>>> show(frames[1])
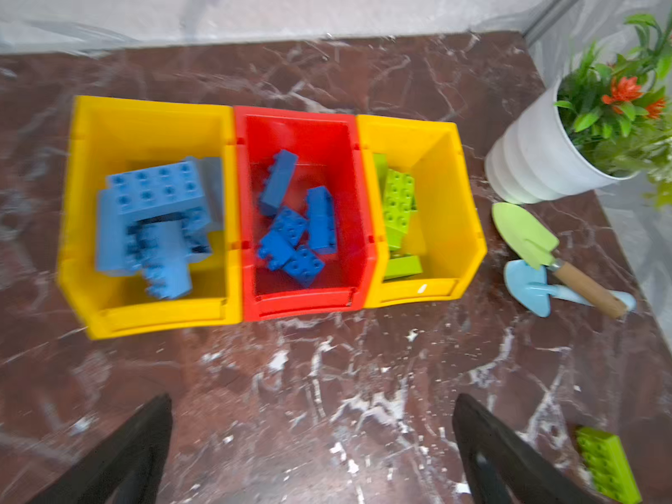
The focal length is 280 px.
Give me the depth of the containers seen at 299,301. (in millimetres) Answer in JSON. {"estimate_mm": 268}
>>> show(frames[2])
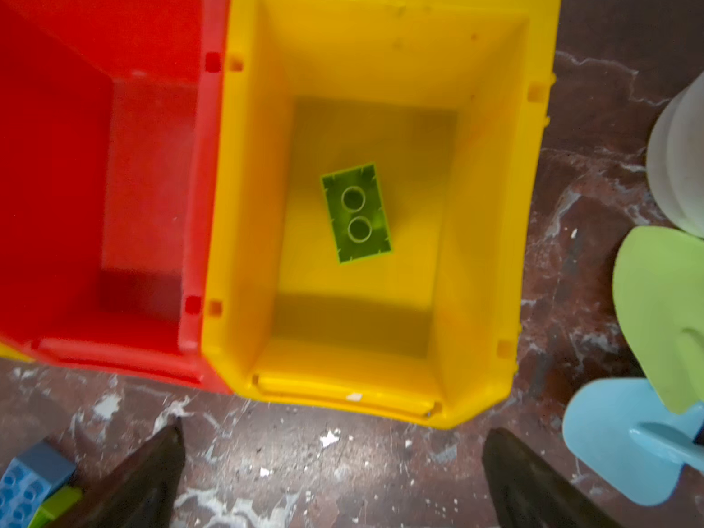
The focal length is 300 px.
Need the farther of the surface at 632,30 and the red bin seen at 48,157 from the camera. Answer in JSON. {"estimate": "surface at 632,30"}
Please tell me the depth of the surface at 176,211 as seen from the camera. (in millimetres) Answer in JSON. {"estimate_mm": 191}
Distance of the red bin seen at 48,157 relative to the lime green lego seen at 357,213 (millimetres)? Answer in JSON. {"estimate_mm": 173}
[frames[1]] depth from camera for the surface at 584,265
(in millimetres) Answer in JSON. {"estimate_mm": 454}
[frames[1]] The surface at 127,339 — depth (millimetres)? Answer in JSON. {"estimate_mm": 249}
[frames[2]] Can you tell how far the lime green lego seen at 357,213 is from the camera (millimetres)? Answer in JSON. {"estimate_mm": 169}
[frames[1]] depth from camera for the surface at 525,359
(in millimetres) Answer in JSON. {"estimate_mm": 383}
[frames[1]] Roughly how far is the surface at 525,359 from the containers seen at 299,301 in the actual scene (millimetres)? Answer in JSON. {"estimate_mm": 309}
